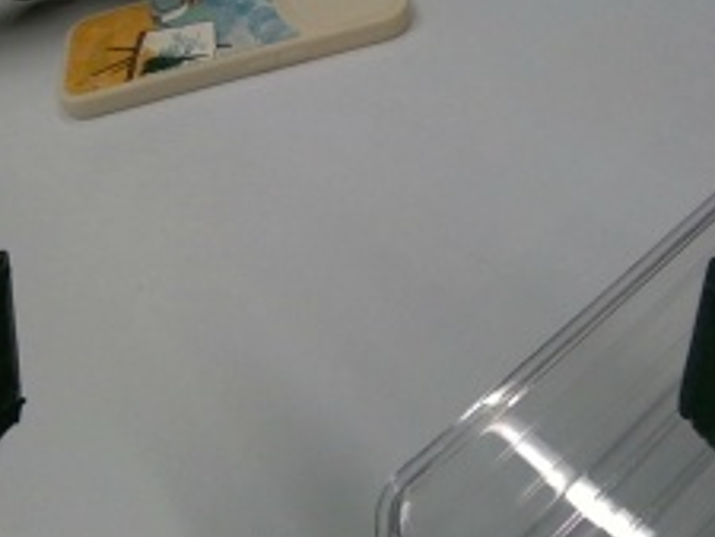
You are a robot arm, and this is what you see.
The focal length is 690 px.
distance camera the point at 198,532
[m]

0.185

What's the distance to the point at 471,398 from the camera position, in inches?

7.8

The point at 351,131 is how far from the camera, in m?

0.275

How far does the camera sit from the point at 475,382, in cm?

20.1

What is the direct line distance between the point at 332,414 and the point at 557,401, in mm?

61

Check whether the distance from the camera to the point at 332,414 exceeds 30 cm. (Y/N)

N.

